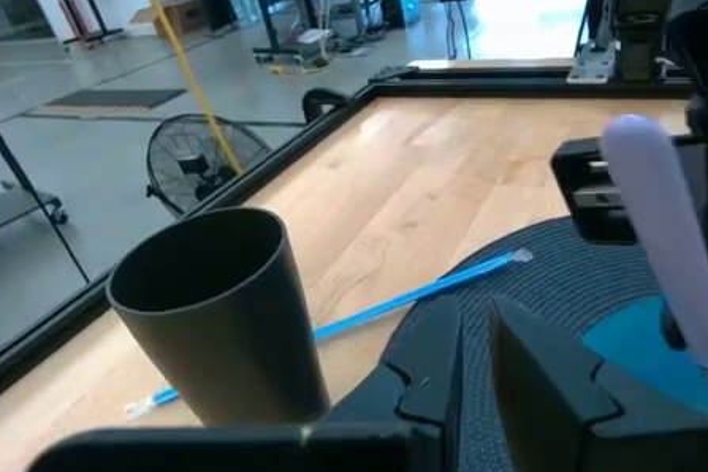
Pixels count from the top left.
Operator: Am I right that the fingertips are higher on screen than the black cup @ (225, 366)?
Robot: yes
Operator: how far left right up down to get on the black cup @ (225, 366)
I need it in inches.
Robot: left: 3.6; down: 2.9
